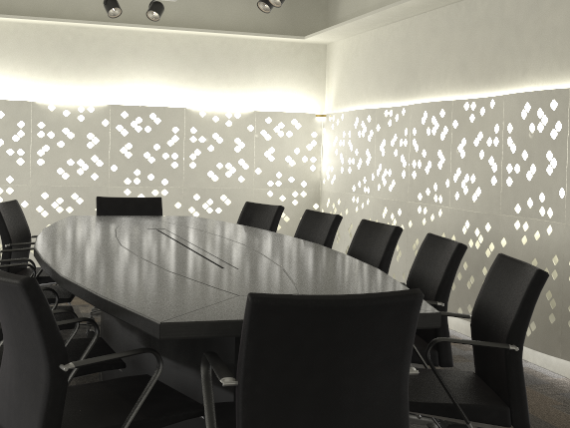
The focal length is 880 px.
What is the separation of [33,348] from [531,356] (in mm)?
3125

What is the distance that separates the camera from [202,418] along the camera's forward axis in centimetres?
262

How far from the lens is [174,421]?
231cm

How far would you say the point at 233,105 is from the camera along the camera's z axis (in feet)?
24.5

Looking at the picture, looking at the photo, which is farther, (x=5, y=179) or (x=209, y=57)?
(x=209, y=57)

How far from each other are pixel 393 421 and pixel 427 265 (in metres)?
1.40

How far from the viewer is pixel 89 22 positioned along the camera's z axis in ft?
22.5

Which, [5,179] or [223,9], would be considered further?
[223,9]

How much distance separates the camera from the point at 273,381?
6.52ft

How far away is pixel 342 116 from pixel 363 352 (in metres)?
5.42

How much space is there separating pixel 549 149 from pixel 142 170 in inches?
148

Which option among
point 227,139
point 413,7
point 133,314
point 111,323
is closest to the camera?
point 133,314

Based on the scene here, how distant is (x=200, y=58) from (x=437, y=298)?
469 cm

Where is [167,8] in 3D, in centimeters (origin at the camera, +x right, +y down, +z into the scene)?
(-96, -169, 726)

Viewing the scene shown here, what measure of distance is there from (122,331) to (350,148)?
389cm

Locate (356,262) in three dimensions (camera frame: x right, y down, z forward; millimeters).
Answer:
(268, 183, 3318)

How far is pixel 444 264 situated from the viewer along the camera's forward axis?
3206mm

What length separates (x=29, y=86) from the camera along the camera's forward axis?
275 inches

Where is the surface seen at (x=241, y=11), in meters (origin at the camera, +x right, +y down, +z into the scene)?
(-0.37, -1.71, 7.44)

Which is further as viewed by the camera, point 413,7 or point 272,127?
point 272,127

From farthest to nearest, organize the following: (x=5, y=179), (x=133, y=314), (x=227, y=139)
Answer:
(x=227, y=139)
(x=5, y=179)
(x=133, y=314)

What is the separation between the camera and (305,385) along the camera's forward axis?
200 centimetres

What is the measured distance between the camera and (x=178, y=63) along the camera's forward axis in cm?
732
